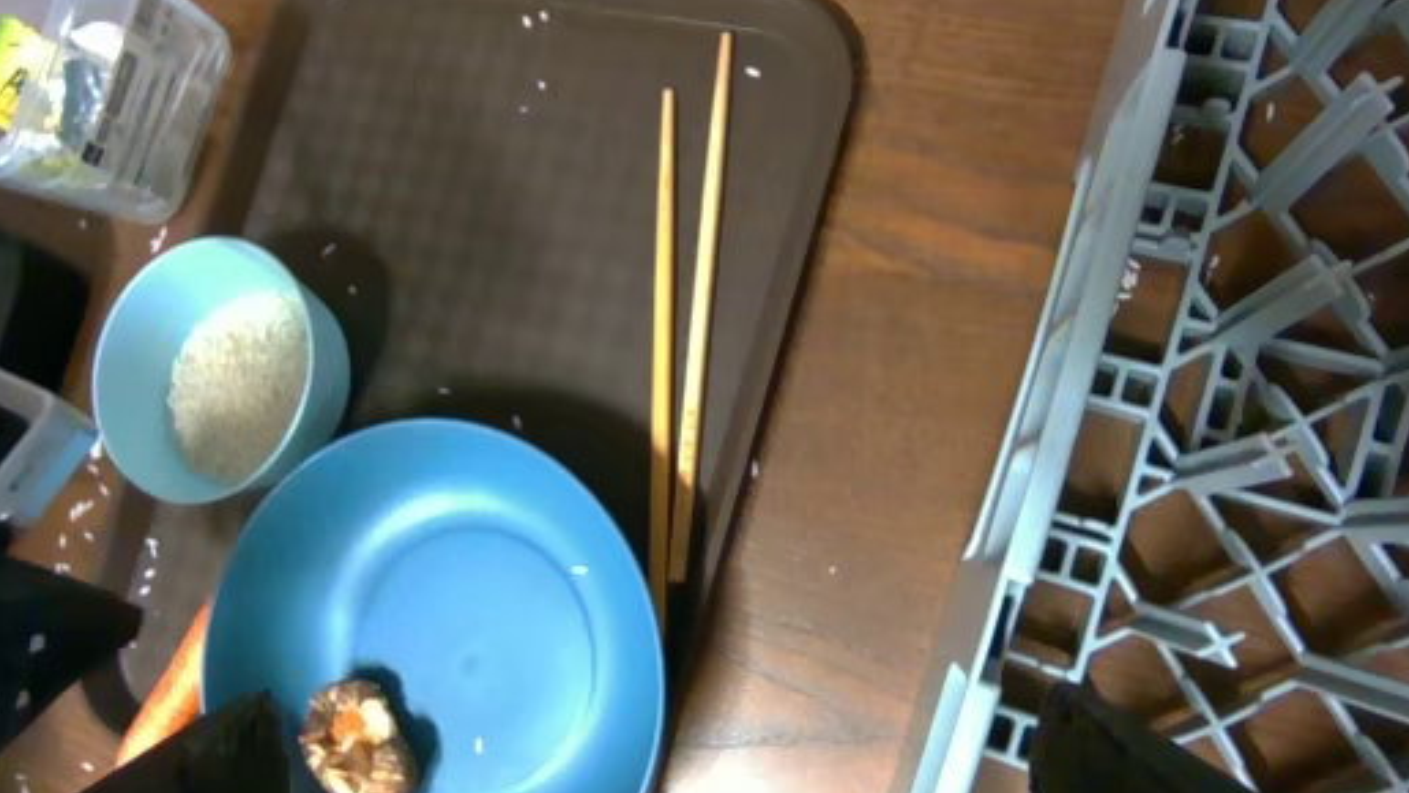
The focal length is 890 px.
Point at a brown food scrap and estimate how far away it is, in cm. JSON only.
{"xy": [351, 739], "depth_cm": 37.5}
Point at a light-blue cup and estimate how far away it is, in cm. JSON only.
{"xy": [212, 272], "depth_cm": 42.1}
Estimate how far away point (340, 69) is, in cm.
44.6
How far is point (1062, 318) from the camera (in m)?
0.276
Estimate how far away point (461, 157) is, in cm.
42.0
